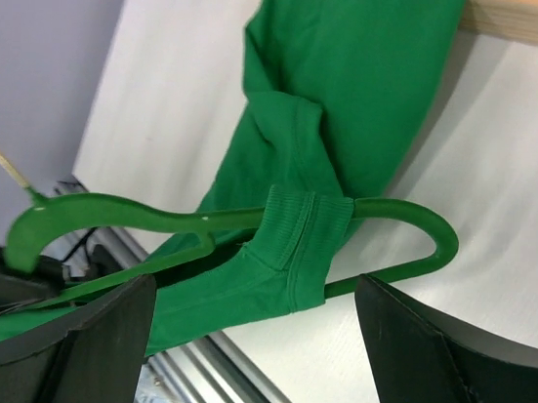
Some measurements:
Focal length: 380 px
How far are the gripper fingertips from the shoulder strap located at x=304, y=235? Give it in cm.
6.5

